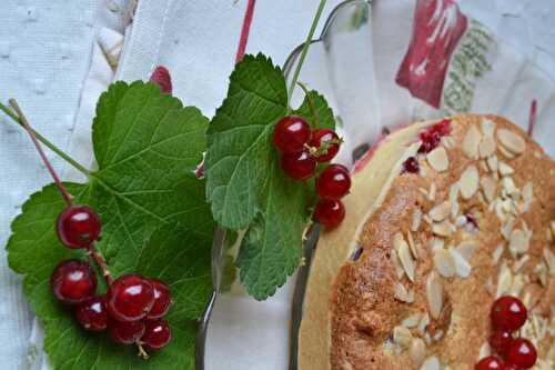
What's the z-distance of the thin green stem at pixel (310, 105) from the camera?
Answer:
27.4 cm.
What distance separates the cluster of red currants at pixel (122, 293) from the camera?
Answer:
25.5 cm.
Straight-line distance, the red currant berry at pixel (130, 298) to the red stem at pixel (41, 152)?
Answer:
4.1 cm.
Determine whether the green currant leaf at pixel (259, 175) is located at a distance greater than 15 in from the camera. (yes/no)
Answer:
No.
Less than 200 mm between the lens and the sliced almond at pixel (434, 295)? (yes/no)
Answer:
No.
